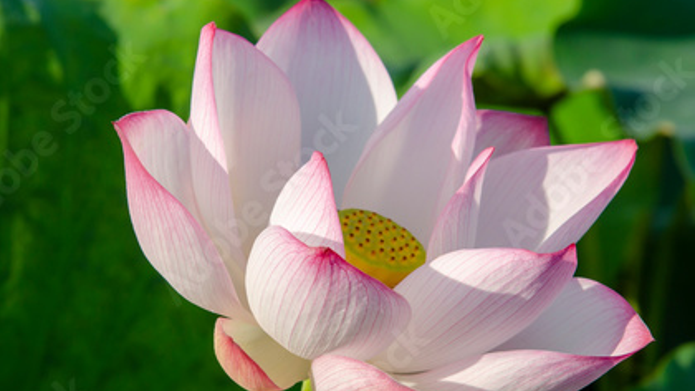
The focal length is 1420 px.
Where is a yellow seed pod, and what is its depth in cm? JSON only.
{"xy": [379, 246], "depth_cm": 53.2}
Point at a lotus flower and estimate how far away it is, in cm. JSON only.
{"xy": [374, 232], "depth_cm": 53.7}
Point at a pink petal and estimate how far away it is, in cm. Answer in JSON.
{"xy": [512, 378], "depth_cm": 46.4}
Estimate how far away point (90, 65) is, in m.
0.77
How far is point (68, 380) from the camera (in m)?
0.73
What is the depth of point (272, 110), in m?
0.53
